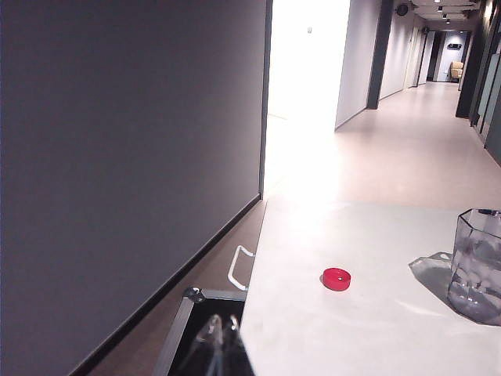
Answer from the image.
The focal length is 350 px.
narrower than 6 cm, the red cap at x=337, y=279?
Yes.
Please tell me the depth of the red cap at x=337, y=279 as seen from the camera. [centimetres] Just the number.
42.8
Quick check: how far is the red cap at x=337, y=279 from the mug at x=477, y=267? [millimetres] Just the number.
147
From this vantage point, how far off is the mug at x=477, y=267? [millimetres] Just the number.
370
